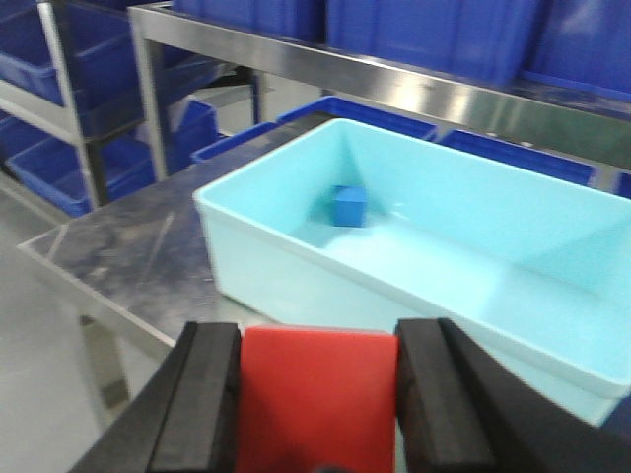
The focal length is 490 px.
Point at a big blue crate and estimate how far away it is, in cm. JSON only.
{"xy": [476, 39], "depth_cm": 70.8}
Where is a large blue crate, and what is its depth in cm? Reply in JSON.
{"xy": [290, 19], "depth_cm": 85.3}
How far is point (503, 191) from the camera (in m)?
0.47
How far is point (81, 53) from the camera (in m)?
1.24
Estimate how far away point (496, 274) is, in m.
0.48
